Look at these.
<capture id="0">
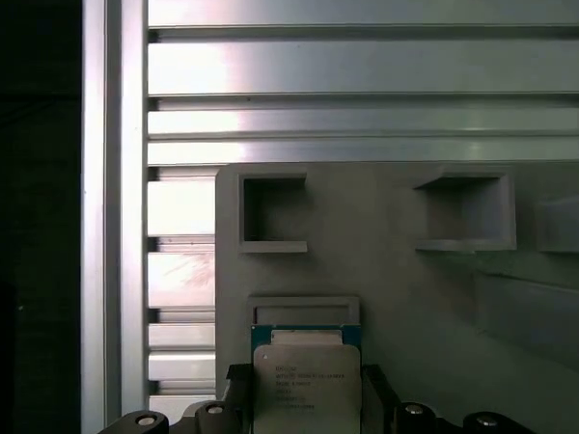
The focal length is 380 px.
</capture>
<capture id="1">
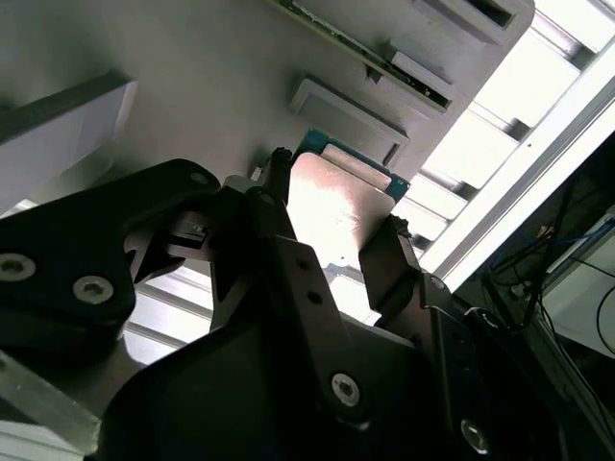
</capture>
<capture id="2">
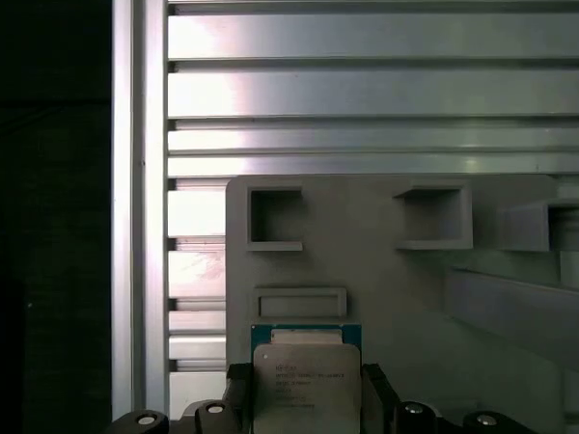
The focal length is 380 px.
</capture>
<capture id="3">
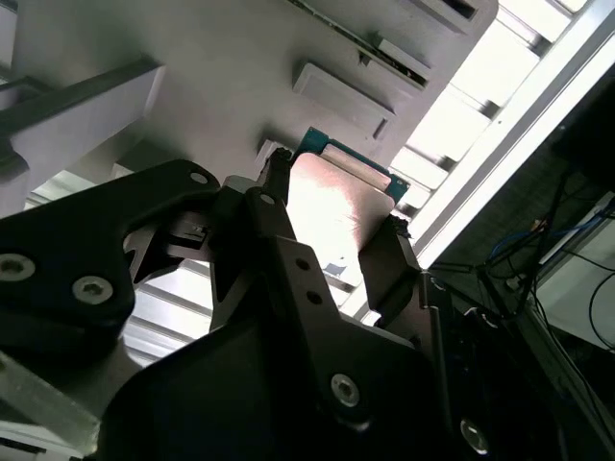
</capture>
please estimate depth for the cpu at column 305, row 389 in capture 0 14.6 cm
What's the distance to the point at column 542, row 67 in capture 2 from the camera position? 26.5 cm
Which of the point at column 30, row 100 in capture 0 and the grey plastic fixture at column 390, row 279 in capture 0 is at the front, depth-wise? the grey plastic fixture at column 390, row 279 in capture 0
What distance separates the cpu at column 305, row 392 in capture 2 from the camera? 14.7 cm
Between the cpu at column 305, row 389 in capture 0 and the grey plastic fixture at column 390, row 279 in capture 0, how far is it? 8.5 cm
